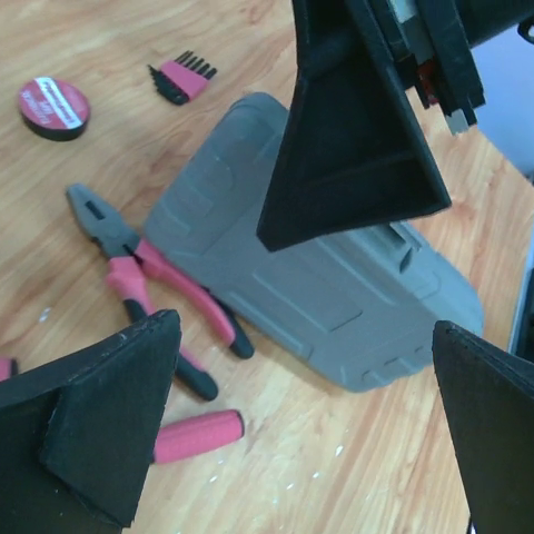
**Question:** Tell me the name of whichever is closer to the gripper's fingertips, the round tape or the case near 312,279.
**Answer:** The case

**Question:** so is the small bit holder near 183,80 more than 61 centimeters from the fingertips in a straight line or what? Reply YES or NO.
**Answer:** NO

